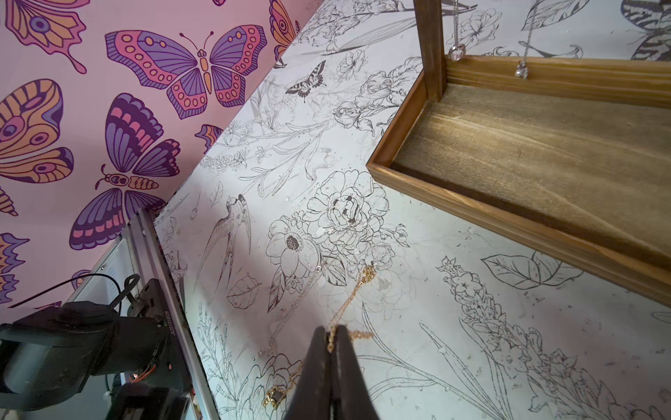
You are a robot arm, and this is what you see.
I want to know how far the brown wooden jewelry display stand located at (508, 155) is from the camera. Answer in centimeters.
22.8 centimeters
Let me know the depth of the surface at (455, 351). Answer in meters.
0.193 meters
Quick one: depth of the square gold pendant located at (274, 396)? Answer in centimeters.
24.5 centimeters
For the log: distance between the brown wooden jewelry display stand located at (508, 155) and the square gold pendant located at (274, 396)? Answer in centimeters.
32.7 centimeters
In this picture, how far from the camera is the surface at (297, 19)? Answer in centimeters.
58.3 centimeters
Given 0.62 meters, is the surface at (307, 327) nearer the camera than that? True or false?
True
